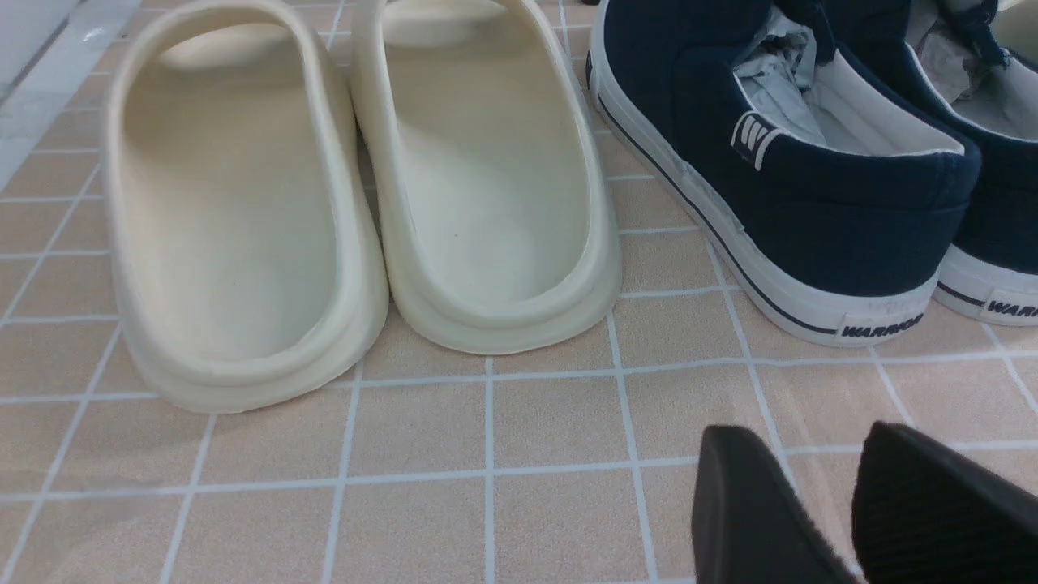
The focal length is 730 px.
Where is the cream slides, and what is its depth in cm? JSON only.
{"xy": [487, 162], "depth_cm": 38.9}
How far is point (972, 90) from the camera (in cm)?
37.9
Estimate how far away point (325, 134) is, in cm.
32.6
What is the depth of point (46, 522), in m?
0.28
